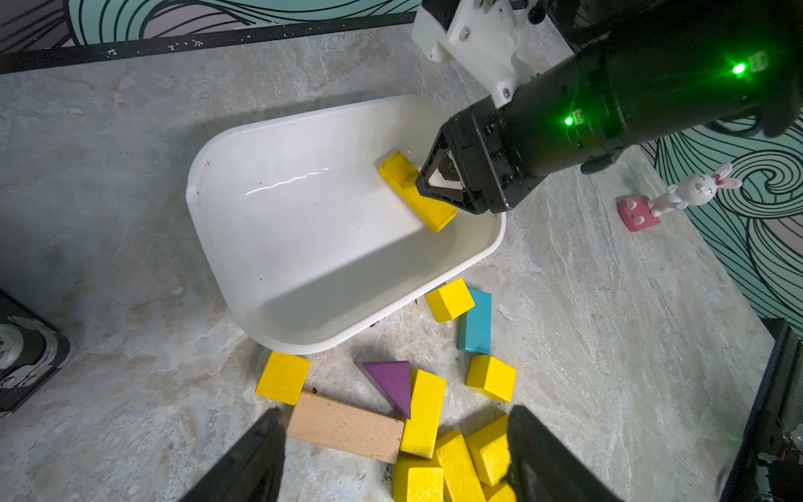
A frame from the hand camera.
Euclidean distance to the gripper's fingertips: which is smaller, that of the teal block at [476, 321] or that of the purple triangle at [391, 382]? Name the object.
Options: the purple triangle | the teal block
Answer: the purple triangle
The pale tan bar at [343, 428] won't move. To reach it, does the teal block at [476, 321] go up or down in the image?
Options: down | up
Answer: down
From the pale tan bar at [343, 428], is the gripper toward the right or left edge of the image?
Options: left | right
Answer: right
